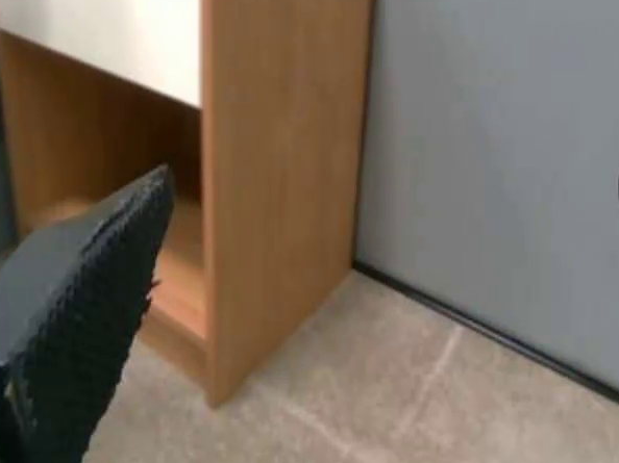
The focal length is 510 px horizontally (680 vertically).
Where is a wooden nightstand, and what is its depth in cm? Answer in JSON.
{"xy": [269, 61], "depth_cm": 58.0}
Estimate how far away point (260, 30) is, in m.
0.555
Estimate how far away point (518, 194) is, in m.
0.707
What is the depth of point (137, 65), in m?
0.554
